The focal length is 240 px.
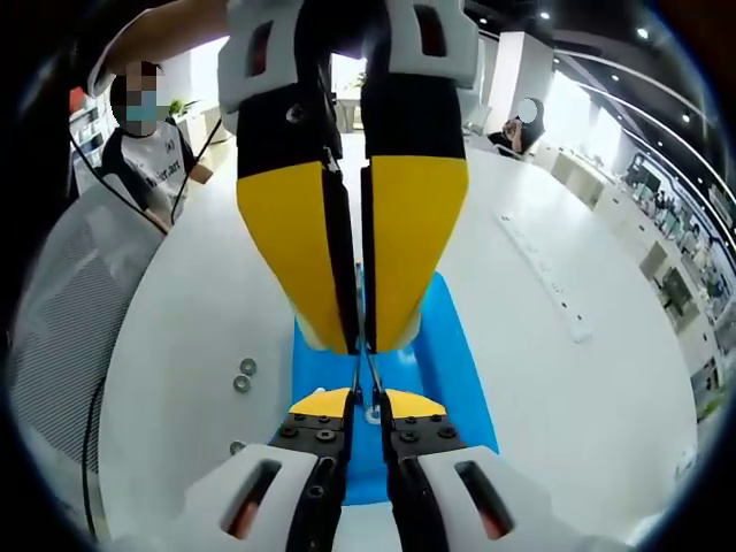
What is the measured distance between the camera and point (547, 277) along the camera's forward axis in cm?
29.9

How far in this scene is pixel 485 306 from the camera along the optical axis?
25.3cm

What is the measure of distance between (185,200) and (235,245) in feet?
2.216

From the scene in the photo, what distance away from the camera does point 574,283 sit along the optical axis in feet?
0.979

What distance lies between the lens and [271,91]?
4.2cm

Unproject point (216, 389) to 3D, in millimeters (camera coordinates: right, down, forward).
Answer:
(-133, 93, 165)

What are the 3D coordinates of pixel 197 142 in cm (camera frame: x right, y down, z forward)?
(-231.1, -186.0, 222.9)

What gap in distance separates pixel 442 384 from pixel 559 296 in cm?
24.4

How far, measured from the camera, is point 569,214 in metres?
0.494

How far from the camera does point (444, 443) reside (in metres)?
0.063

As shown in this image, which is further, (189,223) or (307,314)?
(189,223)

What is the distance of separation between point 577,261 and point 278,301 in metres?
0.510

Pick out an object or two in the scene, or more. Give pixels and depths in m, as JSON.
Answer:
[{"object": "power strip", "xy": [541, 270], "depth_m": 0.307}, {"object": "container", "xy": [460, 385], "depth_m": 0.157}]

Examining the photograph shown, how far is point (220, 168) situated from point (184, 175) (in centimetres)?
36.7

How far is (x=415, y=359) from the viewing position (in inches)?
8.01

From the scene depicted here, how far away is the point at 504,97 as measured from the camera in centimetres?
243.7

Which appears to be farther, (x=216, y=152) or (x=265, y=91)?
(x=216, y=152)

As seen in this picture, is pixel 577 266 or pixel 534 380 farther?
pixel 577 266
